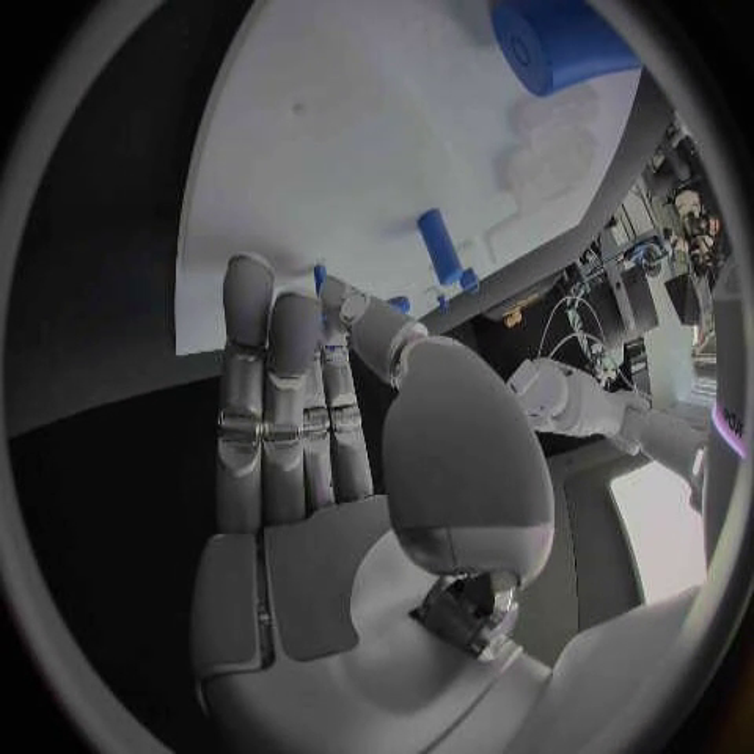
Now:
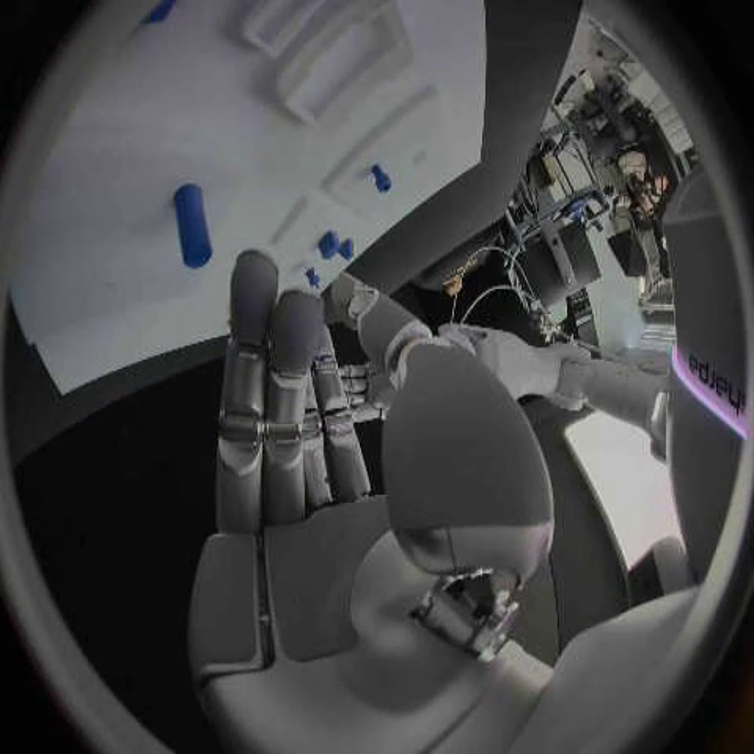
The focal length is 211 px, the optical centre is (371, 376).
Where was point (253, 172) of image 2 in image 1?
[459, 209]
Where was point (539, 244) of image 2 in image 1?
[602, 286]
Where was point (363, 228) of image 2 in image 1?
[486, 266]
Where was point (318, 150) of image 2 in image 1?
[499, 207]
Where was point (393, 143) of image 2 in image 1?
[539, 211]
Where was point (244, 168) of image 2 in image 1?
[456, 205]
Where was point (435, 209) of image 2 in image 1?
[534, 255]
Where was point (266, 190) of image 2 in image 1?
[456, 226]
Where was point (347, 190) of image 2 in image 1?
[497, 238]
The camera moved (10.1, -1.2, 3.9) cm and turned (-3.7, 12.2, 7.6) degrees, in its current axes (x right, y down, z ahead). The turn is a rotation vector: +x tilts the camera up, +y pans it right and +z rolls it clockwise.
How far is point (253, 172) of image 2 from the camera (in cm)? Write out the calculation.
In image 1: (459, 209)
Lens distortion: too large to triangulate
Depth ≈ 10.0 cm
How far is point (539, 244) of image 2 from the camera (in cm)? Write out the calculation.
In image 1: (602, 286)
Lens distortion: too large to triangulate
Depth ≈ 92.8 cm
